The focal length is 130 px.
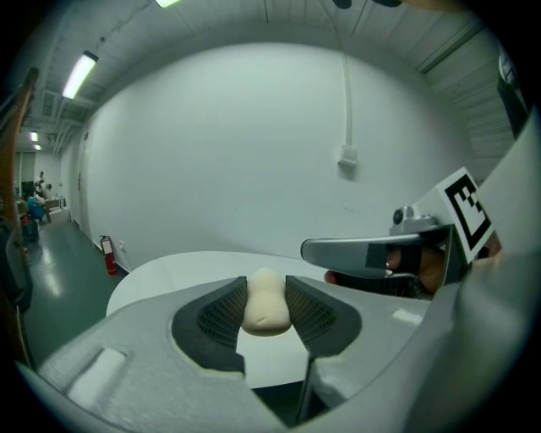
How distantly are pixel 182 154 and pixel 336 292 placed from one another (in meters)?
0.899

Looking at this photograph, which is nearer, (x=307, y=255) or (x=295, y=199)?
(x=307, y=255)

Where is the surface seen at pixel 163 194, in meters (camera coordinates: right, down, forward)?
(-0.690, -0.135, 0.689)

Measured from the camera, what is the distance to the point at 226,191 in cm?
64.8

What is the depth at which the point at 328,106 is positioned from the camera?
52.1cm

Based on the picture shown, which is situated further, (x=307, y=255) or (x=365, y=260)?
(x=307, y=255)

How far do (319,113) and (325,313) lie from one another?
79.0cm

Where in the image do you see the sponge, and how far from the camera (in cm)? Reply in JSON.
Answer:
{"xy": [265, 303], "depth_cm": 9.9}

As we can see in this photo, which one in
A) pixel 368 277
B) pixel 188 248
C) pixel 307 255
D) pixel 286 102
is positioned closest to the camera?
pixel 368 277

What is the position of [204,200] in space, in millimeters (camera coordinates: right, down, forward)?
(-360, -83, 668)

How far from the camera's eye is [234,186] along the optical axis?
25.19 inches

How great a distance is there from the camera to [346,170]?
0.575 meters

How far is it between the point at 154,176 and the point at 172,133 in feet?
1.031

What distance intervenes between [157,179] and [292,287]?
39.54 inches

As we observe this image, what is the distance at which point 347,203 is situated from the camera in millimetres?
604

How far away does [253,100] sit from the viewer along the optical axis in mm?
548

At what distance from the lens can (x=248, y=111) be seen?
0.562m

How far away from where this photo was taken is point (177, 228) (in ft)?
2.356
